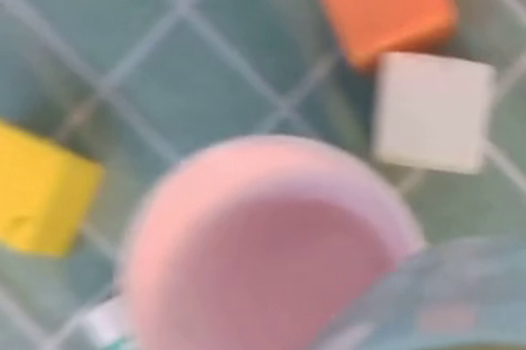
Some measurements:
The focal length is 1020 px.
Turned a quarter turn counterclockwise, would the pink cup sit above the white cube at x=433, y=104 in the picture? No.
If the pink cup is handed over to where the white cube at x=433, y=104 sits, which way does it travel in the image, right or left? Right.
